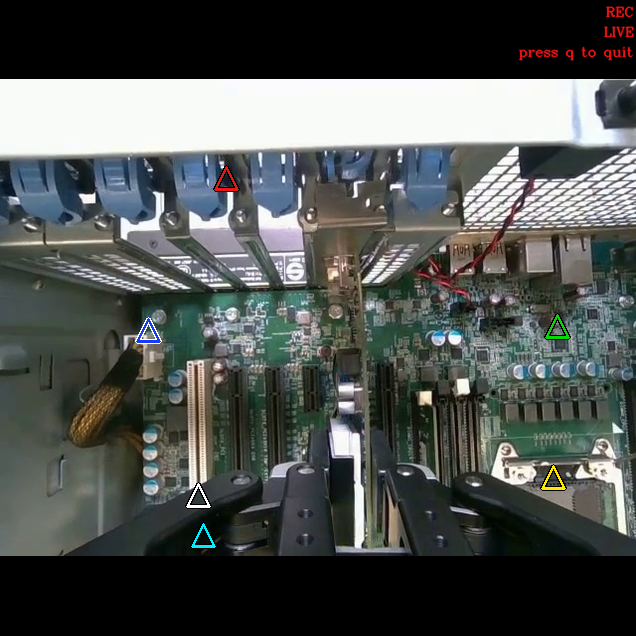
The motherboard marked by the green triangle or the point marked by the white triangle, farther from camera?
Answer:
The motherboard marked by the green triangle.
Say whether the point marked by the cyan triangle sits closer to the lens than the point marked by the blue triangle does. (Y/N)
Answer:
Y.
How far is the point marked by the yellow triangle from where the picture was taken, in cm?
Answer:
Approximately 21.6 cm.
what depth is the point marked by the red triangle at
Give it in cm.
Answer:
Approximately 10.9 cm.
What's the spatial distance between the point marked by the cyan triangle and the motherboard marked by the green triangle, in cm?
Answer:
Approximately 21.9 cm.
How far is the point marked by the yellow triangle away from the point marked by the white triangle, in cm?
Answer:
Approximately 20.8 cm.
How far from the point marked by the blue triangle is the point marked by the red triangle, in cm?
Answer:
Approximately 14.0 cm.
